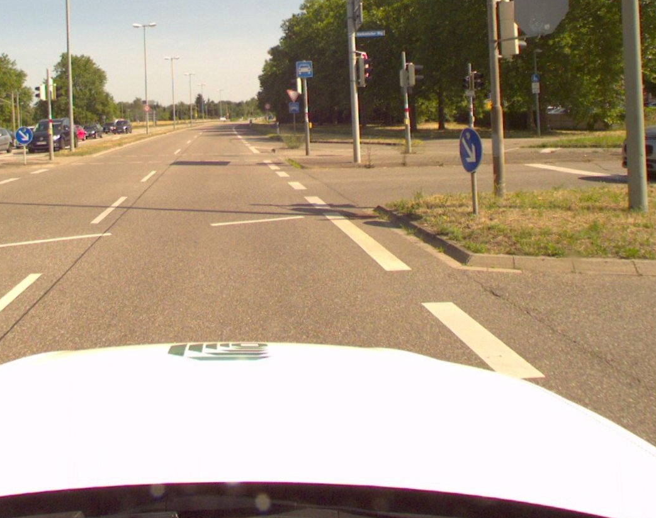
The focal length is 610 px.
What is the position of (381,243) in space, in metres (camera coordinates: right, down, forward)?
(0.56, -0.19, 7.49)

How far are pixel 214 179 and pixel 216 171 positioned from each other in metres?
2.25

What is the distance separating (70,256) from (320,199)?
18.1 ft

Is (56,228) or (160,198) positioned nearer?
(56,228)

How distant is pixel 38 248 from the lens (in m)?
6.94

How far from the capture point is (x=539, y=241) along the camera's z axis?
702 cm

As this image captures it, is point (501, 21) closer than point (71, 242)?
No

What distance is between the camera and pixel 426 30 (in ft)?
123

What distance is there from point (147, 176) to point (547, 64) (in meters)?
29.7

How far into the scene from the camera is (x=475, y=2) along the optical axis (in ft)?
120

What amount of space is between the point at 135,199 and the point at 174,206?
1.30 m

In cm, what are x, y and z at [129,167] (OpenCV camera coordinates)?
(-634, -272, 1859)

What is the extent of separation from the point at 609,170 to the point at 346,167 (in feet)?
20.7

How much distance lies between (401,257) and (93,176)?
37.4 feet

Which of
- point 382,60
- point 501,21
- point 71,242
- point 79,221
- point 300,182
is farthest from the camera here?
point 382,60

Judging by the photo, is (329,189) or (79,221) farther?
(329,189)

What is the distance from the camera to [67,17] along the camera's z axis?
24297mm

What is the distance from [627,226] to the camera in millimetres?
7790

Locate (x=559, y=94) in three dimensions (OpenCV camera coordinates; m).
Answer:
(12.55, -9.11, 35.95)

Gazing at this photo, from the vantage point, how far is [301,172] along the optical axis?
1648 cm

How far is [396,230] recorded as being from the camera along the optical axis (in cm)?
842

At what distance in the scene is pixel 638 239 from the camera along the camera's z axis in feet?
23.3

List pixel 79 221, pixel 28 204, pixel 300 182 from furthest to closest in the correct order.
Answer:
1. pixel 300 182
2. pixel 28 204
3. pixel 79 221
